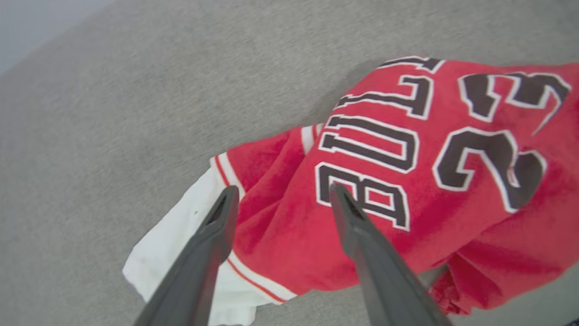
Prompt: The spot at pixel column 224, row 130 farther than the spot at pixel column 388, row 94 by?
Response: 49mm.

Prompt: The spot at pixel column 297, row 70 farther than the spot at pixel column 282, row 231 by?
Response: 43mm.

Prompt: The spot at pixel column 258, row 202 farther than the spot at pixel column 403, row 107 by?
Response: 28mm.

Prompt: Give me the depth of the spot at pixel column 353, row 77.
Response: 188mm.

Prompt: How much distance lies between the spot at pixel column 388, row 94 and the spot at pixel column 258, row 202, point to point?
Response: 113mm.

